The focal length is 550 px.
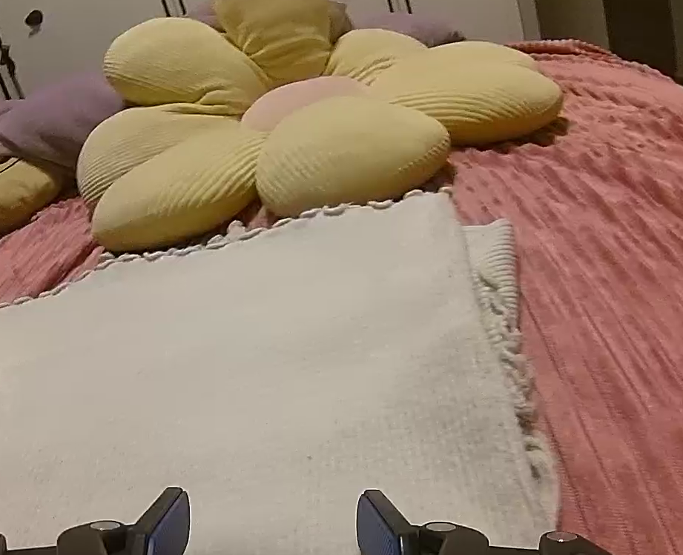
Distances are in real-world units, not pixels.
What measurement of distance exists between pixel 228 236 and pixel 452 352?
9.30 inches

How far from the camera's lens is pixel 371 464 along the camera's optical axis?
6.79 inches

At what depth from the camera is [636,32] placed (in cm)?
279.5

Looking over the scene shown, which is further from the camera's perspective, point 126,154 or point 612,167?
point 126,154

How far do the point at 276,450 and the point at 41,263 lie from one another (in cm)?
46.1

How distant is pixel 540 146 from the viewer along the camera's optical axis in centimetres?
40.9

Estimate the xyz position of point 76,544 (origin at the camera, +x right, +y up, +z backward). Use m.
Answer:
(-0.043, -0.043, -0.076)

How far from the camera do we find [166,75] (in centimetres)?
58.7

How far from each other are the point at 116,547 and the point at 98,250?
1.535 ft

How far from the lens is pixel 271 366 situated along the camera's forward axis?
0.764ft

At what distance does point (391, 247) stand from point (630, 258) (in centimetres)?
12.9

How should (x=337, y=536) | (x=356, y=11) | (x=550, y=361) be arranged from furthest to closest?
(x=356, y=11) → (x=550, y=361) → (x=337, y=536)

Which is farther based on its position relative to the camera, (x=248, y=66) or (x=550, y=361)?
(x=248, y=66)

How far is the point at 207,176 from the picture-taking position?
0.43 metres

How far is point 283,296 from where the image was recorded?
28.5cm

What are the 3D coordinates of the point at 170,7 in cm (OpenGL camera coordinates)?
(-59.7, 104.5, -184.8)

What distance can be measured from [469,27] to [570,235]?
1853 mm

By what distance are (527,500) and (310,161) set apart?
0.29 meters

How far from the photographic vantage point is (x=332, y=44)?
68.6 cm

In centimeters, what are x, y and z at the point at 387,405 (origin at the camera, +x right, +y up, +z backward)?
(1.7, -4.5, -19.3)

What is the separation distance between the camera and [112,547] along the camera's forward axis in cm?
8.2

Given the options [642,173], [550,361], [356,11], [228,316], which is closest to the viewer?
[550,361]

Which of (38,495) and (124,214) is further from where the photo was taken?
(124,214)
